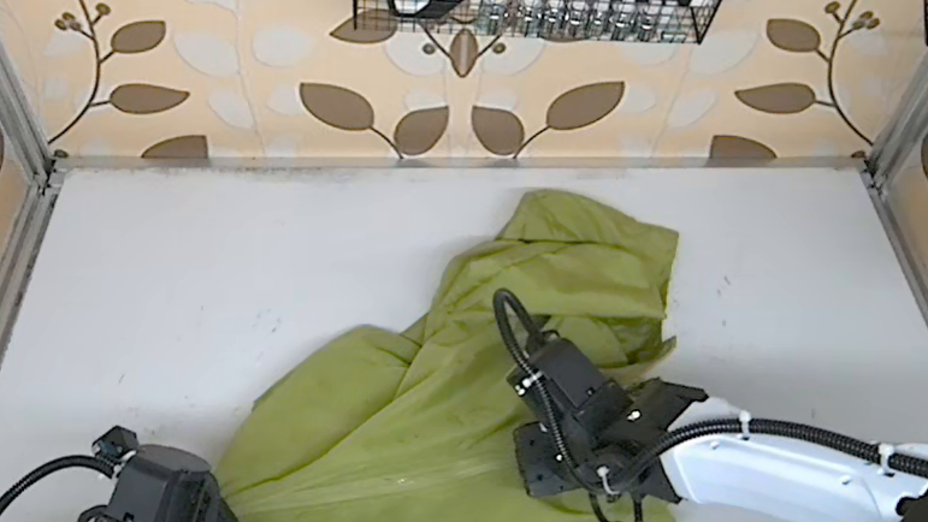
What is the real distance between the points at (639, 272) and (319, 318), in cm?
38.1
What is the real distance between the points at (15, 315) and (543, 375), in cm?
70.4
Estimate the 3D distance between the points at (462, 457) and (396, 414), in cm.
8.7
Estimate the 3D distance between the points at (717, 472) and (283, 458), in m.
0.427
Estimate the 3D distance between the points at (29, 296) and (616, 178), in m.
0.785
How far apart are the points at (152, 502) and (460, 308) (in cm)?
45.9
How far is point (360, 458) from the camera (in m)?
0.855
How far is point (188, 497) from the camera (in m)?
0.640
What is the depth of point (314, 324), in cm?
105.8
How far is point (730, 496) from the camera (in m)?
0.597
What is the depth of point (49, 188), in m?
1.245
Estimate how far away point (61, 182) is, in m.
1.223
